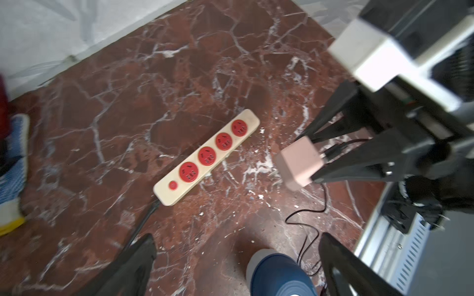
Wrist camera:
Question: is it lined up with the pink plug adapter within 3 cm or not
A. No
B. Yes
Answer: A. No

Question: How far past the fingertips, in the pointing direction, is the pink plug adapter?
A. 1.3 cm
B. 9.0 cm
C. 2.5 cm
D. 4.7 cm
Answer: B. 9.0 cm

Question: Can you tell me the distance from the gripper's fingers to the beige power strip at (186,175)?
A. 5.1 cm
B. 2.3 cm
C. 23.7 cm
D. 11.0 cm
Answer: C. 23.7 cm

